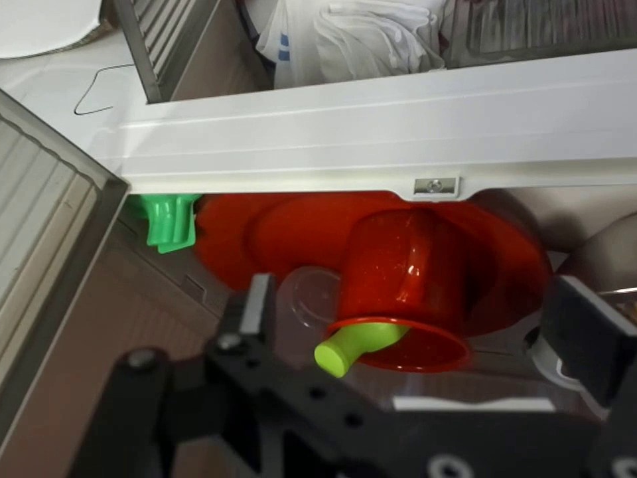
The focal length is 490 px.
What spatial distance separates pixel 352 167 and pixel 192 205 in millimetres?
142

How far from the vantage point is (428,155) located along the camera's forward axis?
0.743 ft

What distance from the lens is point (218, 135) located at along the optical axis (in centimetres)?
28.6

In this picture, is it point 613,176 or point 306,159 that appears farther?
point 306,159

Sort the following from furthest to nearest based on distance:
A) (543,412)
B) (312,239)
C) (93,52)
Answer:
(93,52) > (312,239) > (543,412)

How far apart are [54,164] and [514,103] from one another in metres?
0.24

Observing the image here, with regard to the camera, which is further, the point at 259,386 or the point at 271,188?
the point at 271,188

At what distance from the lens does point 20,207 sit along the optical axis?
0.25 meters

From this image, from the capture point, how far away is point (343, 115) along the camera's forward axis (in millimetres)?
258

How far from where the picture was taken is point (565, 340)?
0.15m

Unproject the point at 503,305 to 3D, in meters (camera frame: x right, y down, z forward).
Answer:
(0.137, 0.049, 0.361)

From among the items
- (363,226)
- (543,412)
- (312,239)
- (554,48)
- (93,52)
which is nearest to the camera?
(543,412)

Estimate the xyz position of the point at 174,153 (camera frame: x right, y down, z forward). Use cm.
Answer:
(-8.7, -5.2, 29.2)

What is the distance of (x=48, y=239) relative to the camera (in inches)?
10.30

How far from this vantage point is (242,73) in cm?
51.7

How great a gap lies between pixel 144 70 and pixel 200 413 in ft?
0.83

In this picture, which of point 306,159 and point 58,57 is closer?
point 306,159

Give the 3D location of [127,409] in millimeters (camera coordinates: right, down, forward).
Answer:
(-36, 32, 92)

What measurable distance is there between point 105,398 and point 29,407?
0.818 feet

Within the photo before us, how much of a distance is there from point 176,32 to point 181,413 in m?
0.30

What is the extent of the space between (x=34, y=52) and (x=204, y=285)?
37.82 inches

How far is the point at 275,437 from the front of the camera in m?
0.10

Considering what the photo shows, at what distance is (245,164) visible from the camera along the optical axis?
0.27m
